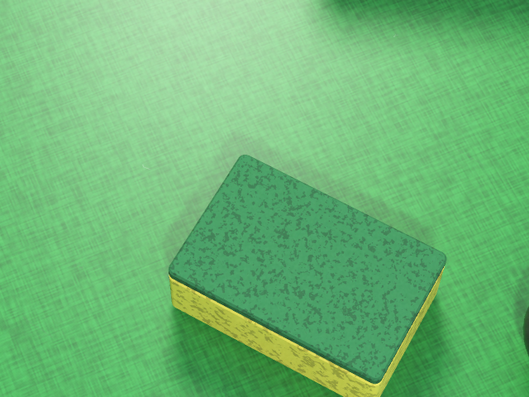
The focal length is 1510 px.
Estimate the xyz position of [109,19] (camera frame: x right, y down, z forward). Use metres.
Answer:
(-0.080, -0.092, 0.779)

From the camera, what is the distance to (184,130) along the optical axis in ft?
2.462

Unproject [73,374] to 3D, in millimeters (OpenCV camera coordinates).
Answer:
(-87, 81, 692)

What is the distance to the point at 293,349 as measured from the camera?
0.671 metres

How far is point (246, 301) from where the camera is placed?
2.185 feet

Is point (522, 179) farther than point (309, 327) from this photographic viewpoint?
Yes

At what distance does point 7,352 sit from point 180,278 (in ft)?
0.304

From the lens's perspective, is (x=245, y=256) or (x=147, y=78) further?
(x=147, y=78)

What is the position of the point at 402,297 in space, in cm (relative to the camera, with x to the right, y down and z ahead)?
(6.1, 4.4, 66.8)

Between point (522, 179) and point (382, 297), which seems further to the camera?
point (522, 179)

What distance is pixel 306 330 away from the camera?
2.166 feet

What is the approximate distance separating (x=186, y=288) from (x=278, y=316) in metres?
0.045

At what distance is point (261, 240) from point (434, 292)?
0.085 m

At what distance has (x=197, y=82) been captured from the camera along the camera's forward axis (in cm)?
76.3

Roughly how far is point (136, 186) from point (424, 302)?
157mm

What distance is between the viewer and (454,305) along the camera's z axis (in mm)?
711

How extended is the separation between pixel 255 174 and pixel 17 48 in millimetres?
158

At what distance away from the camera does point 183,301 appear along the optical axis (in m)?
0.693

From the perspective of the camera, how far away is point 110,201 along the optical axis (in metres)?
0.732

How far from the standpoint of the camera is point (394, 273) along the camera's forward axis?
673 mm

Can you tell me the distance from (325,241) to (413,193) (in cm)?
7.6
